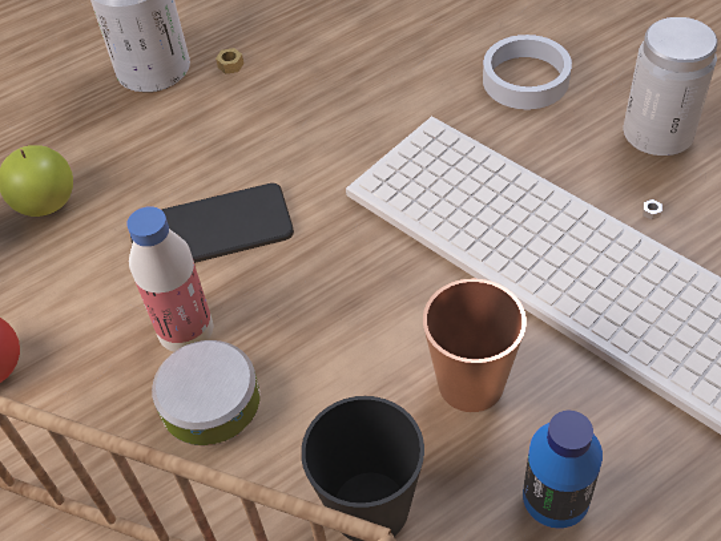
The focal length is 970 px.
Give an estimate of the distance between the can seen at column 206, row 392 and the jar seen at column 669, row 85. Approximately 49.5 centimetres.
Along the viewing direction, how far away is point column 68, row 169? Approximately 94.2 centimetres.
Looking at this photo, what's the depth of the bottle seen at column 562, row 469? Approximately 66.7 centimetres.
